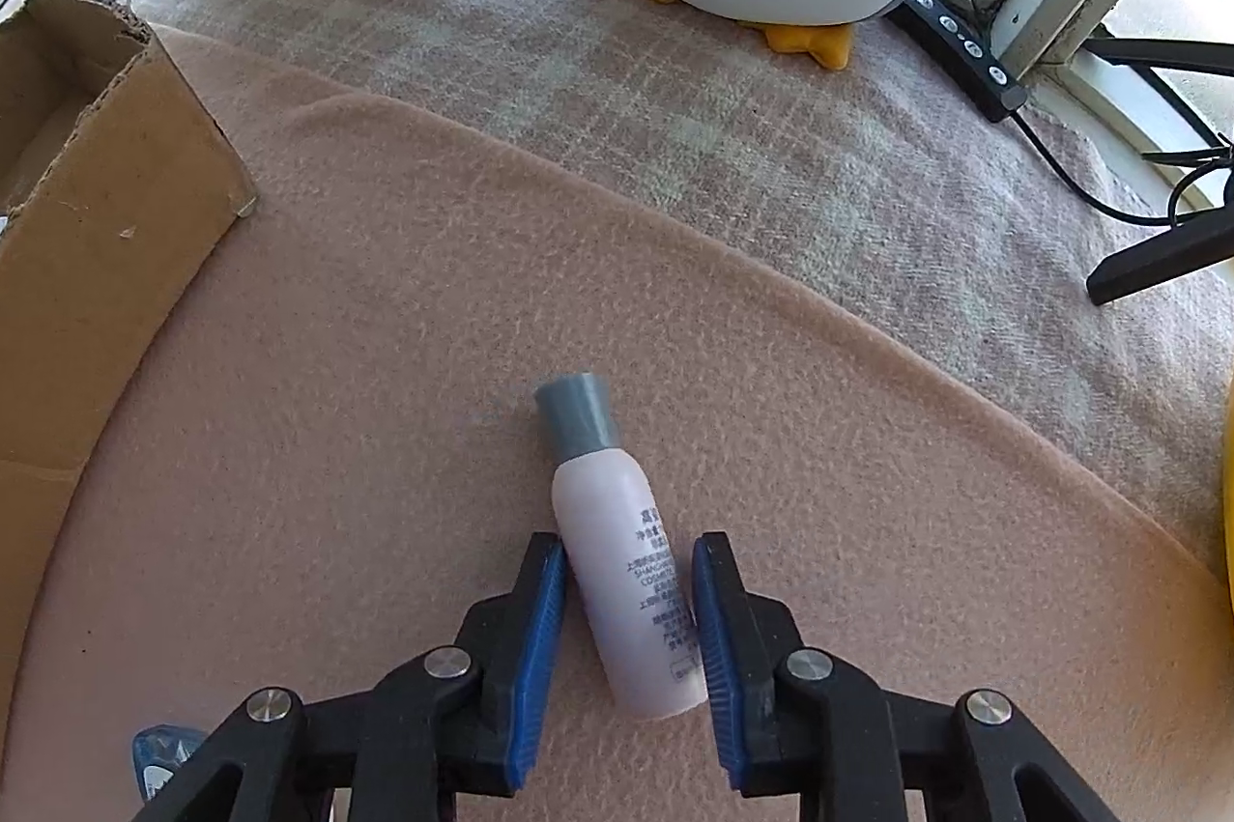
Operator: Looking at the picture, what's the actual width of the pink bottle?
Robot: around 1.9 cm
